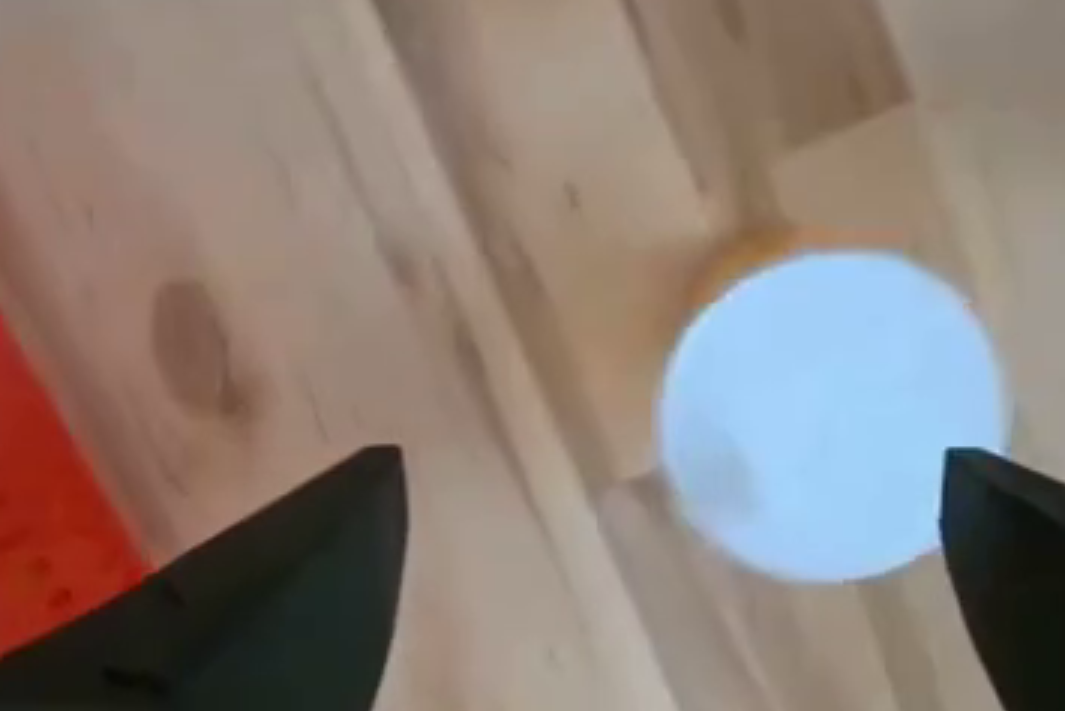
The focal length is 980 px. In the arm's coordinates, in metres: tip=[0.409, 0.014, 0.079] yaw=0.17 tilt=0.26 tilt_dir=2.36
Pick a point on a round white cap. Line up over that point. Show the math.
Round white cap: pixel (835, 379)
Spot straight below the gripper: (692, 443)
Error right in the image ≈ 0.018 m
Error up in the image ≈ 0.009 m
Image right, in the arm's axes = (cos(yaw), sin(yaw)) = (cos(0.17), sin(0.17)) = (0.986, 0.169)
Image up, in the arm's axes = (-sin(yaw), cos(yaw)) = (-0.169, 0.986)
Move = error right * image right + error up * image up = 0.018 * (0.986, 0.169) + 0.009 * (-0.169, 0.986) = (0.016, 0.012) m
Goal = tip + move = (0.409, 0.014) + (0.016, 0.012) = (0.425, 0.026) m
Distance to move = sqrt(0.016^2 + 0.012^2) = 0.02000 m
Already lined up (within 0.02 m)? 0.02000 >= 0.02, so no
